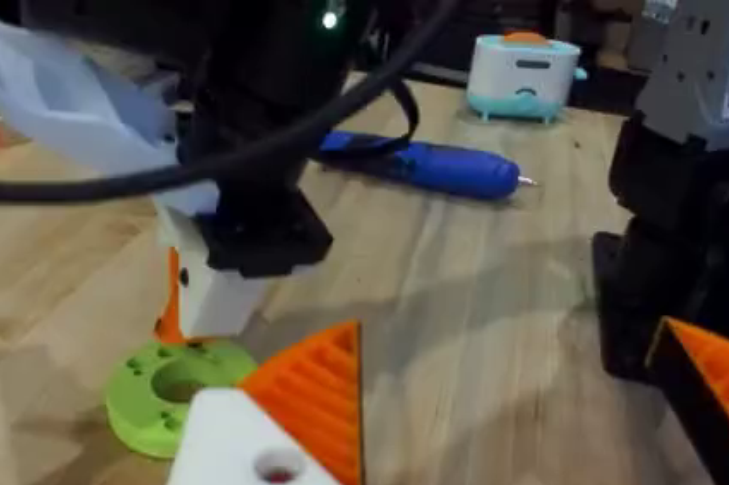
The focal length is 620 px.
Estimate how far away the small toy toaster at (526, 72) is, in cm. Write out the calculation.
Actual size: about 10.3 cm
Endpoints: (524, 116), (529, 34)
Size in pixels = sqrt((529 - 524)^2 + (116 - 34)^2) = 82 px
Depth = focal length * actual size / size in pixels = 620 * 10.3 / 82 = 77.9 cm
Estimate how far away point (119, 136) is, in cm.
22.8
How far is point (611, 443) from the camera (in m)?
0.38
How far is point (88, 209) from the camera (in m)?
0.55
